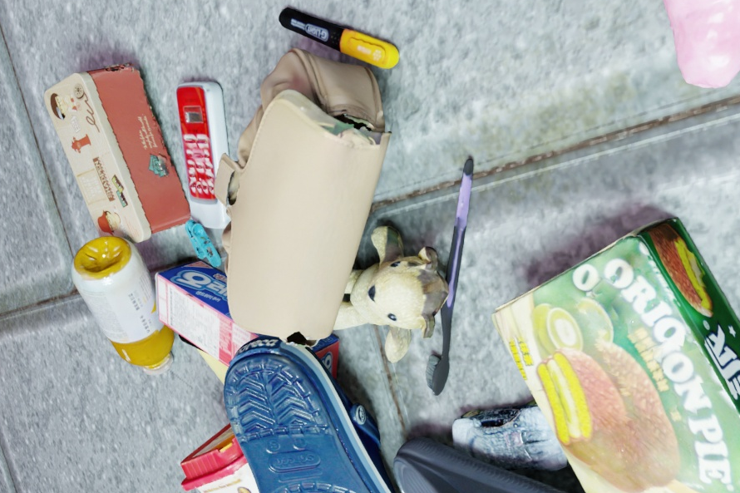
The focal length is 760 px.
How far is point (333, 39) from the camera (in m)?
0.567
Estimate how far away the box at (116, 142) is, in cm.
77.0
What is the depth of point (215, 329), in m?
0.688
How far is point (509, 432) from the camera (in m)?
0.536
